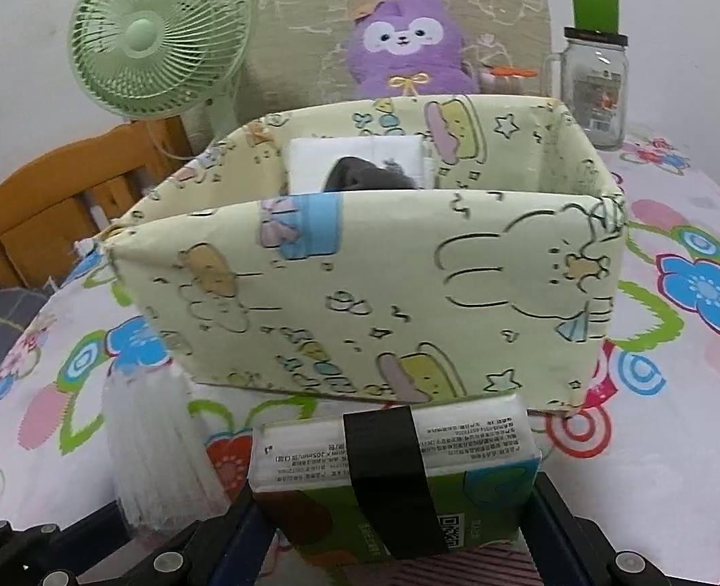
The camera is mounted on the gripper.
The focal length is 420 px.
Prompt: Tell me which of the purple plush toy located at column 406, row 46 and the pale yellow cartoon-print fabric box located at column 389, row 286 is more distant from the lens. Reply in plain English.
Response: Of the purple plush toy located at column 406, row 46 and the pale yellow cartoon-print fabric box located at column 389, row 286, the more distant from the viewpoint is the purple plush toy.

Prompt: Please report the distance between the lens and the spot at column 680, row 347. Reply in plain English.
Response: The spot at column 680, row 347 lies at roughly 0.170 meters from the camera.

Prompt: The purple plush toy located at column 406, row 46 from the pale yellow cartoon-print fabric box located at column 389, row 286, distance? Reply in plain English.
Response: The distance of the purple plush toy located at column 406, row 46 from the pale yellow cartoon-print fabric box located at column 389, row 286 is about 0.407 meters.

